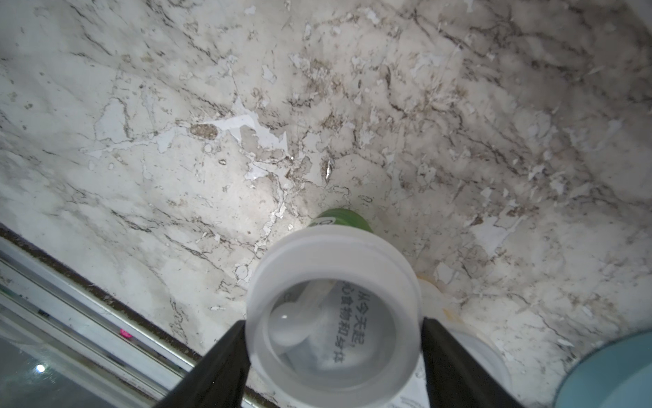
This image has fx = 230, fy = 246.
Query: Camera-to-pixel (572, 63) range? Use a full sentence.
Result: The distance from the camera to pixel (572, 63) is 11.9cm.
Query: How much distance separates the camera from pixel (56, 160)? Use a full sentence.
Result: The distance between the lens and pixel (56, 160) is 16.3cm.
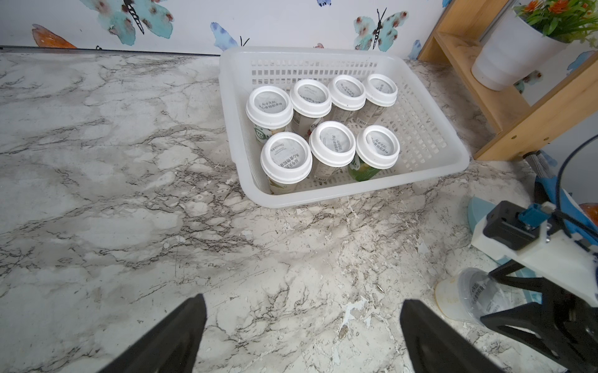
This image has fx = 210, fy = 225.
Query: Camera-to-white perforated basket located at (354, 189) range? Use a full sentence.
Result: The distance from the camera to the white perforated basket located at (354, 189) is 25.2cm.
Query: How much distance separates the camera from pixel (520, 213)? Use a full sentence.
Result: The distance between the lens and pixel (520, 213) is 19.6cm.
